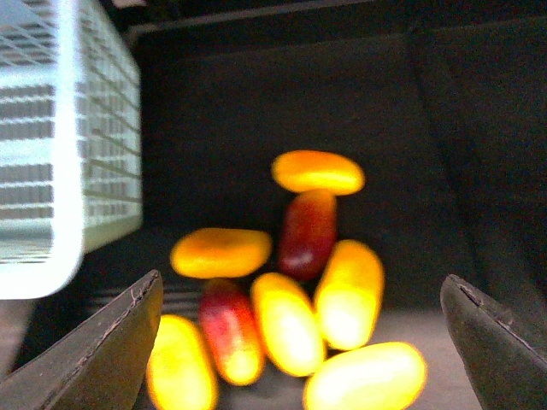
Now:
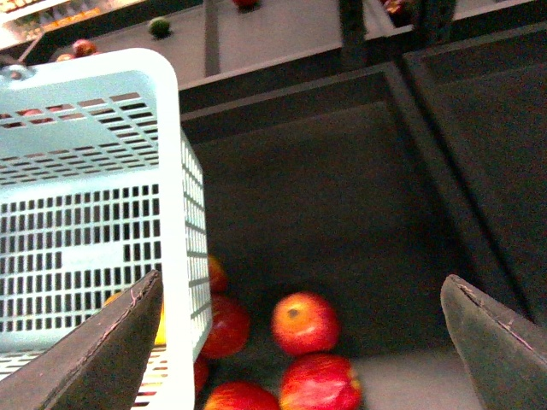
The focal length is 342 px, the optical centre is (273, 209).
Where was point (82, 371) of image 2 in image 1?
on the gripper
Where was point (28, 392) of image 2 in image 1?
on the gripper
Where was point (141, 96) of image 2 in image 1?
out of view
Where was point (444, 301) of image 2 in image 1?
on the gripper
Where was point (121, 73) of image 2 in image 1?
out of view
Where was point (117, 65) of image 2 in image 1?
out of view
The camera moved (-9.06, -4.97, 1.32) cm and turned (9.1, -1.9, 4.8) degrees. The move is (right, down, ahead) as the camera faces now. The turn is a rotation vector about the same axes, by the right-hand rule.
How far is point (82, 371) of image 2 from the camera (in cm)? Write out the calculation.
In image 1: it moves with the camera, so can't triangulate
Depth by eye ~ 6.4 cm
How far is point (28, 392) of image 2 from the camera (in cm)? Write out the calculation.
In image 1: it moves with the camera, so can't triangulate
Depth by eye ~ 5.8 cm
